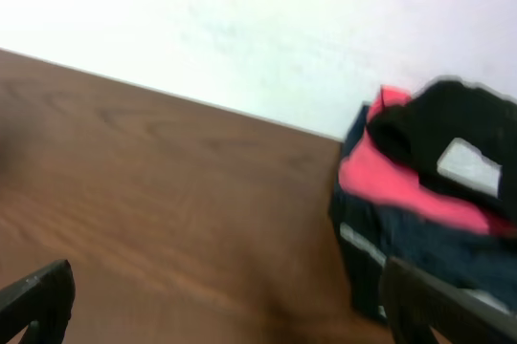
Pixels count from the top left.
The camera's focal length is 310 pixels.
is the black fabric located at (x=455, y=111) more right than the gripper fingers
Yes

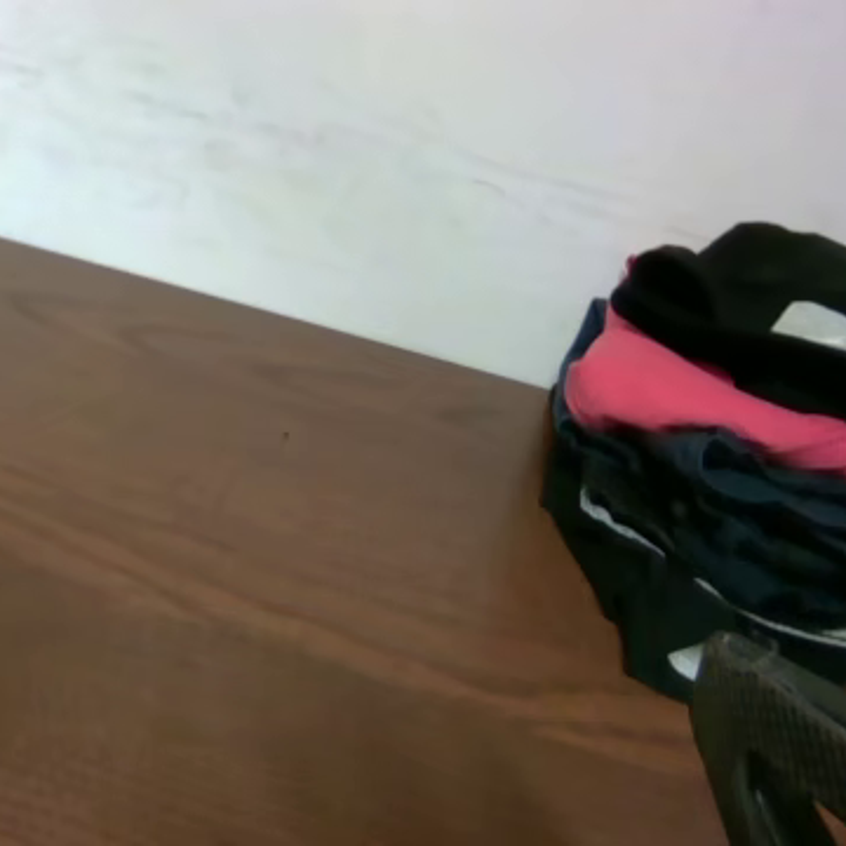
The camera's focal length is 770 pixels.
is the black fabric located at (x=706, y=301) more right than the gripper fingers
Yes

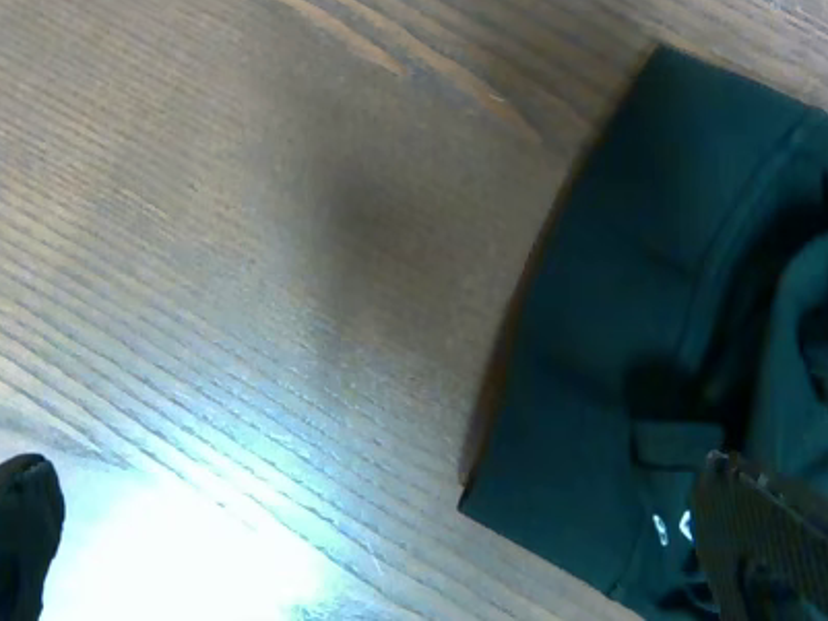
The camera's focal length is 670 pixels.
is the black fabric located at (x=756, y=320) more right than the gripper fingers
Yes

